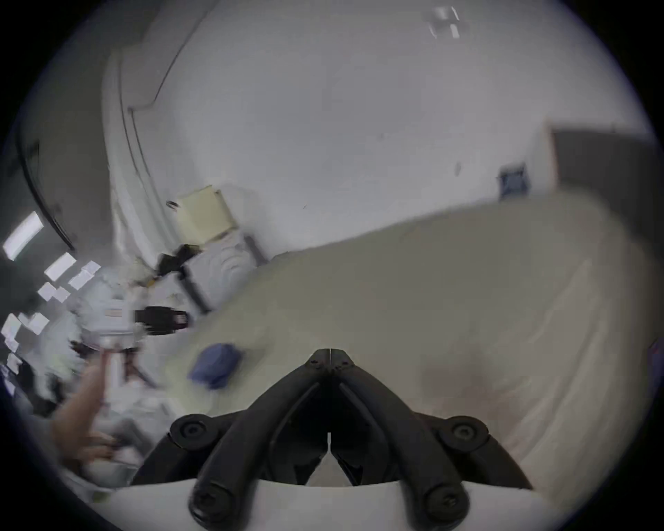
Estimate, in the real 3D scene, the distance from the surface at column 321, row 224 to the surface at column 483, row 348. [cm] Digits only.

113.5

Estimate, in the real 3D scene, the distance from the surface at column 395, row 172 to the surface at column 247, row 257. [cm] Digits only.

130.4

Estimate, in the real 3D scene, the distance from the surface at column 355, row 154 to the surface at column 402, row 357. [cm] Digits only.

100.5

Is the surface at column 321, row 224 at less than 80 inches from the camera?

yep

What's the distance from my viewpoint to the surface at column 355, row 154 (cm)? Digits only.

96.5

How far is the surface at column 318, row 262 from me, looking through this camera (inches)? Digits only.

40.1

